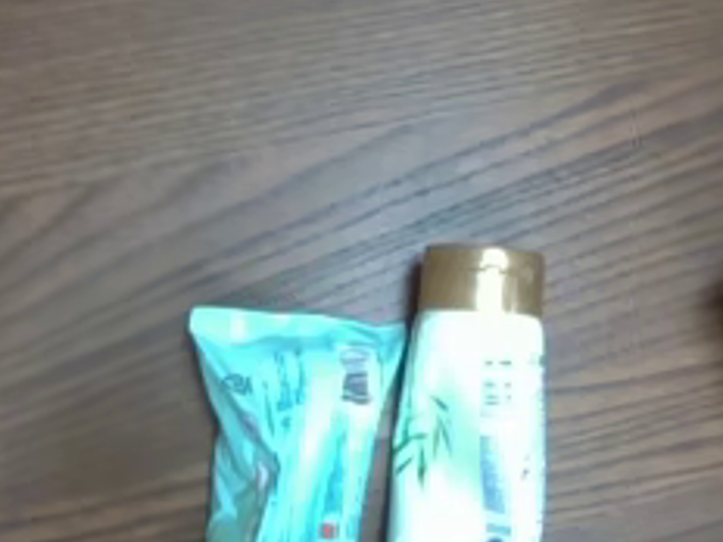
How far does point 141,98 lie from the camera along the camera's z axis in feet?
1.402

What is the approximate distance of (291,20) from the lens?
437mm

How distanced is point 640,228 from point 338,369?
149 mm

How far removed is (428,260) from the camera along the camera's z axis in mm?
397

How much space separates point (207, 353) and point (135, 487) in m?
0.063

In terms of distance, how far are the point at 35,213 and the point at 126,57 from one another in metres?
0.075

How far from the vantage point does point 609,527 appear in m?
0.416

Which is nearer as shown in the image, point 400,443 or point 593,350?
point 400,443

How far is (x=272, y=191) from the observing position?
0.425 m

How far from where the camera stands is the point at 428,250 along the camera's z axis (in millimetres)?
399

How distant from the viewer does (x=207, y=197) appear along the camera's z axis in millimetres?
423

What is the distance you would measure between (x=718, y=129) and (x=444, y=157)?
127 mm

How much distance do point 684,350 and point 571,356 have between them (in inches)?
1.97

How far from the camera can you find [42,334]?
0.410 metres

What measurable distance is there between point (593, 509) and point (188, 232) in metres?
0.202

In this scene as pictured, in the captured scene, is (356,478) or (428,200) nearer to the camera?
(356,478)

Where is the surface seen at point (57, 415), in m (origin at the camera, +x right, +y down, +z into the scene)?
(-0.117, 0.056, 0.406)

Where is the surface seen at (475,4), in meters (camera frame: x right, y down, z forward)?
(0.051, -0.119, 0.445)

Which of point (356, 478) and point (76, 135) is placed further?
point (76, 135)

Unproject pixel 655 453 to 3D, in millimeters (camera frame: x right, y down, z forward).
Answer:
(124, 76, 421)

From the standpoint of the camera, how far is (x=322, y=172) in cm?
42.8
